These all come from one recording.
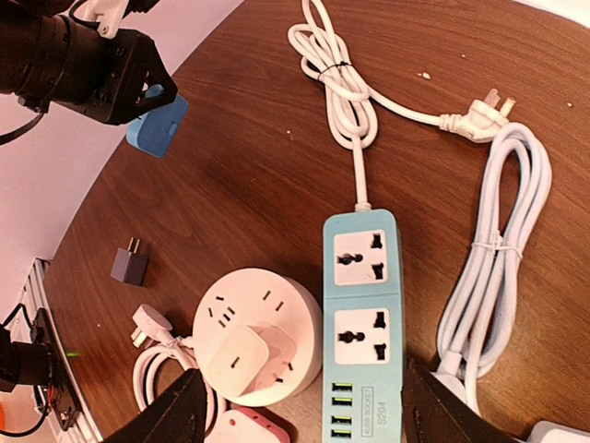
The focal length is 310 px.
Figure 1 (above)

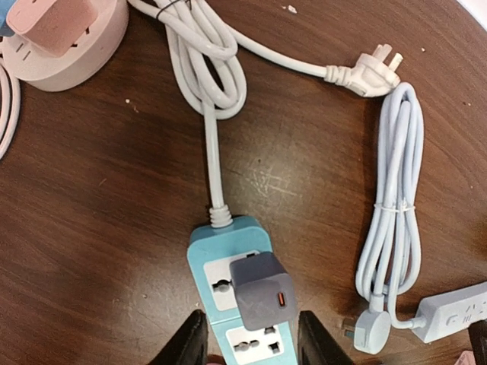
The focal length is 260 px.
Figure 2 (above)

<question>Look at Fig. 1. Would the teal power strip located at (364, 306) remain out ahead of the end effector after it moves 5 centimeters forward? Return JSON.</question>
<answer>{"value": true}</answer>
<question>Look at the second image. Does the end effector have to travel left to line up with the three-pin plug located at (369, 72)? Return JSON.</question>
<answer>{"value": false}</answer>
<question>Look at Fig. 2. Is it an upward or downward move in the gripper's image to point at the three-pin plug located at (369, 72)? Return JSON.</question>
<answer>{"value": "up"}</answer>
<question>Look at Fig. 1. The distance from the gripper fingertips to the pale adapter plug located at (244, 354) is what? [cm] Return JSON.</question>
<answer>{"value_cm": 7.6}</answer>
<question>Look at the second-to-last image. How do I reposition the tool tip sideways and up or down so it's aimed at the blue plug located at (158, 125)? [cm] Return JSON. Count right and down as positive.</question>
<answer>{"right_cm": -13.9, "down_cm": -6.2}</answer>
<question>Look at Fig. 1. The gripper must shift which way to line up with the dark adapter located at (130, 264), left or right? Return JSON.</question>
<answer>{"value": "left"}</answer>
